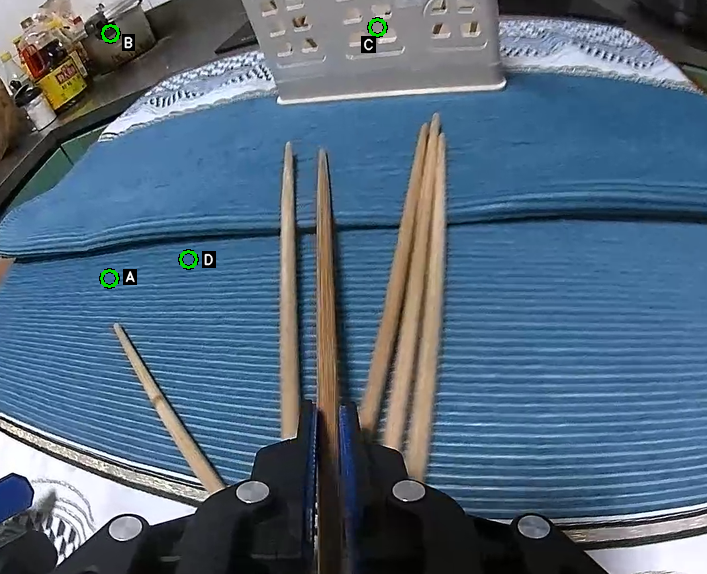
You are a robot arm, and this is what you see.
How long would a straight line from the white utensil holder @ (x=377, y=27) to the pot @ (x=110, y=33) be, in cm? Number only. 95.4
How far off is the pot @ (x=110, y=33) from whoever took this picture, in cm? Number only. 77.1
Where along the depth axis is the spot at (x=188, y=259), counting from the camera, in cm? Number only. 22.9
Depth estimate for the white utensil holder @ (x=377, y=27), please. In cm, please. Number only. 25.2
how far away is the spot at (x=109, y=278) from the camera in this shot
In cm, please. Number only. 23.7
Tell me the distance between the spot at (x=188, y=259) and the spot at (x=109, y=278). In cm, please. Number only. 6.5
